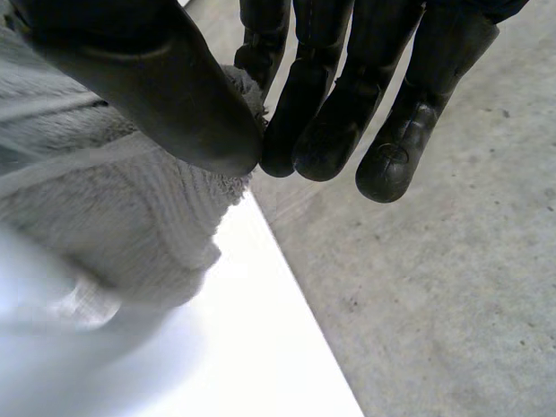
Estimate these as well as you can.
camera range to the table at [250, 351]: 0.448 m
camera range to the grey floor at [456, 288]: 0.530 m
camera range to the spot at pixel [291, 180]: 0.679 m
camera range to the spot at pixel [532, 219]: 0.493 m
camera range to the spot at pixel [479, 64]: 0.540 m
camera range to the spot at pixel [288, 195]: 0.678 m
